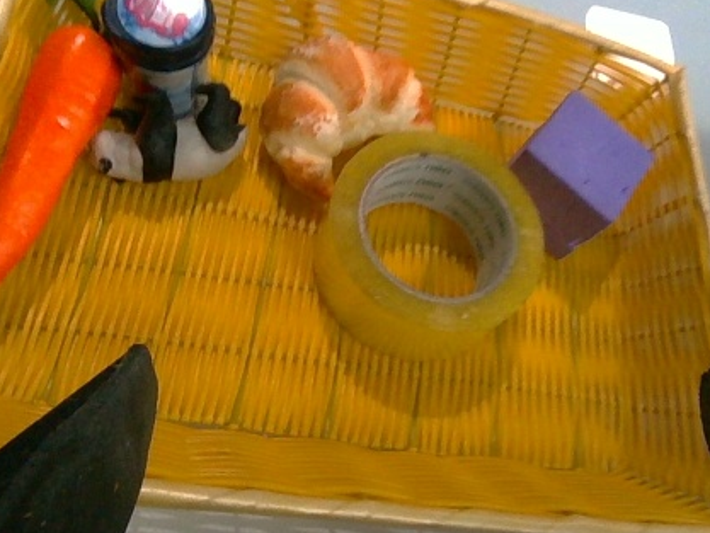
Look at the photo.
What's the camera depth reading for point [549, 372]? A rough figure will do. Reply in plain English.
Relative to the camera, point [549, 372] sits at a depth of 362 mm.
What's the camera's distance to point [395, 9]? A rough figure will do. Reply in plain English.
Point [395, 9] has a depth from the camera of 378 mm.
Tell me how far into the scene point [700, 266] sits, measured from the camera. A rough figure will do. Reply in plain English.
Relative to the camera, point [700, 266] sits at a depth of 355 mm.
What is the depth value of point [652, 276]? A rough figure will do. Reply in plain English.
From where the picture was taken, point [652, 276] is about 378 mm away.
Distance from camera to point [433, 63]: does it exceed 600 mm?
nope
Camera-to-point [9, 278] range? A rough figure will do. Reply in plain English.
The estimated depth of point [9, 278] from the camera is 316 mm.
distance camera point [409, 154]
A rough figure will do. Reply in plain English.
The z-distance from the camera to point [409, 154] is 336 mm.
